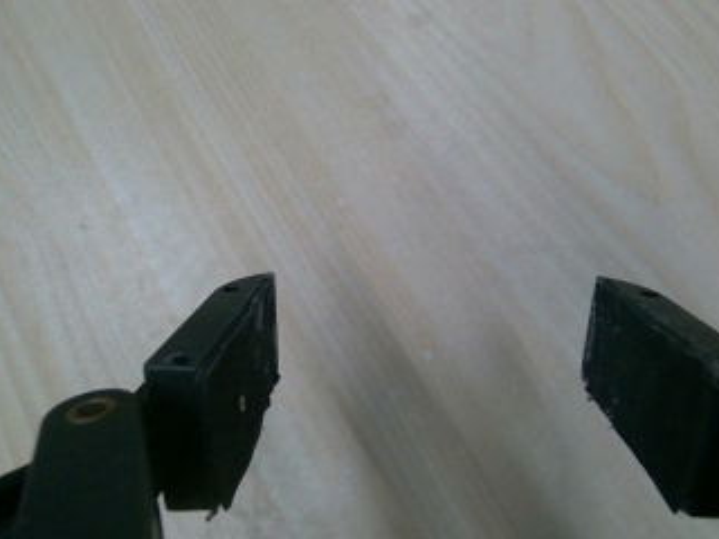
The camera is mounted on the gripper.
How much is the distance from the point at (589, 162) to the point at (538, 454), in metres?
0.082m
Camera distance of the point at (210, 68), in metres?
0.155m
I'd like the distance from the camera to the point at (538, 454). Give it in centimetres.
12.2cm
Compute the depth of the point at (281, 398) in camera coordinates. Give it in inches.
5.2in
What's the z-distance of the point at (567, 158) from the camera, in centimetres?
13.8cm
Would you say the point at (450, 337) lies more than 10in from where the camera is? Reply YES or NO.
NO
